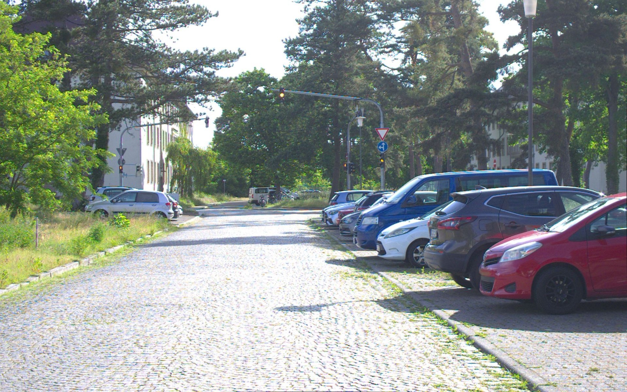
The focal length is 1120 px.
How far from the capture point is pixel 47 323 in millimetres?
13055

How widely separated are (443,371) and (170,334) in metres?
3.34

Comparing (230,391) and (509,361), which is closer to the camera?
(230,391)

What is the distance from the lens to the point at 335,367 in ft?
32.4

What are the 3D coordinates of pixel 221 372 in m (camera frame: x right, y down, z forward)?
(-0.75, 1.50, 9.35)

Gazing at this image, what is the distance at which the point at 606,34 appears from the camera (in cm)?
5035

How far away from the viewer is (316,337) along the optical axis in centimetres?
1162

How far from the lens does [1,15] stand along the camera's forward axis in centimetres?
4533

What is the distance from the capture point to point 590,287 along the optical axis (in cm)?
1366

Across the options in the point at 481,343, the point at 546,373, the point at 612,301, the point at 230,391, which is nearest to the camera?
the point at 230,391

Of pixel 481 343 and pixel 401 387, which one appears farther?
pixel 481 343

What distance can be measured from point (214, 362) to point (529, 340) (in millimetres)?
3677

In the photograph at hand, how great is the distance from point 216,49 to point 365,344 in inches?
2340

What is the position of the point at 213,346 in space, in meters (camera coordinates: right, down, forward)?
(-0.96, 1.50, 10.94)

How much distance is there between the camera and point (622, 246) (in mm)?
13615

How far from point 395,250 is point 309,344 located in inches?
472

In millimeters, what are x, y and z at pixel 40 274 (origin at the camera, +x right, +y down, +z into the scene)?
(-4715, 1424, 19493)

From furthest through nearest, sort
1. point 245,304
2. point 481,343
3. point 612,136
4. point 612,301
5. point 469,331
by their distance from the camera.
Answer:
point 612,136, point 245,304, point 612,301, point 469,331, point 481,343

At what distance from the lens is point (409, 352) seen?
35.1ft

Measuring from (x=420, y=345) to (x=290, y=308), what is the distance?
10.4 ft

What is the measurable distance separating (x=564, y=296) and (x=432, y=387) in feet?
17.2

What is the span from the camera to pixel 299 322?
12877 millimetres

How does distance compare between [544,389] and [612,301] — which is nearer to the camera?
[544,389]
